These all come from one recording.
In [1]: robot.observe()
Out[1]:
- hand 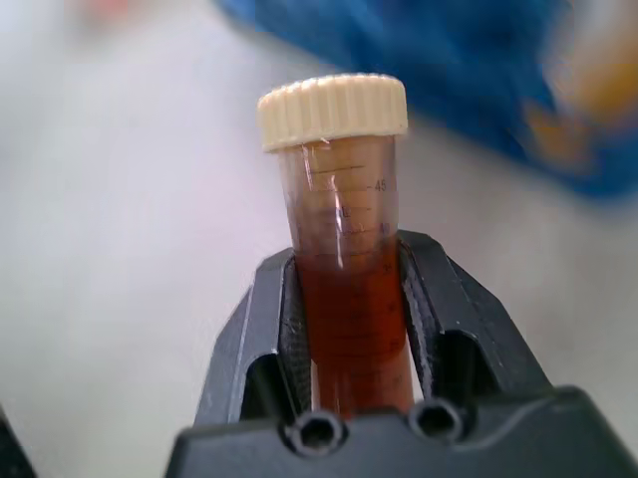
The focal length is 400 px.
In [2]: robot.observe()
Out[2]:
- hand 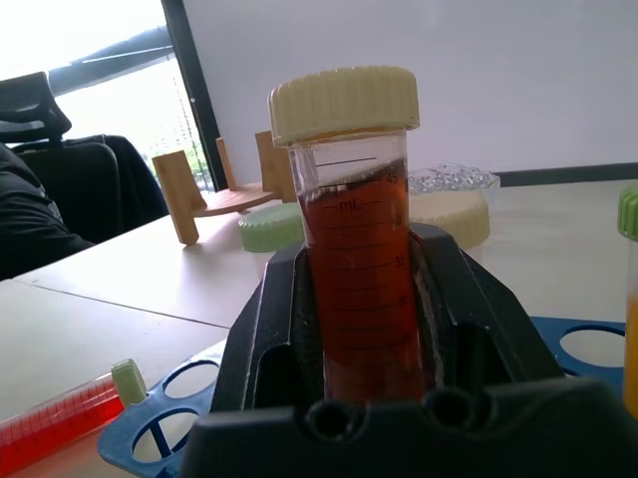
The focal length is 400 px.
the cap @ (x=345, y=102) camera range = 0.073 meters
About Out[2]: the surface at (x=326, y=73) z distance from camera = 0.073 meters
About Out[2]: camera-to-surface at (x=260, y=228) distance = 0.150 meters
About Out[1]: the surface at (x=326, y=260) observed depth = 0.079 meters
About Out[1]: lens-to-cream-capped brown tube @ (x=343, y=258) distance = 0.078 meters
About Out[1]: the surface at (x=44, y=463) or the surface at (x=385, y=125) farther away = The surface at (x=44, y=463)
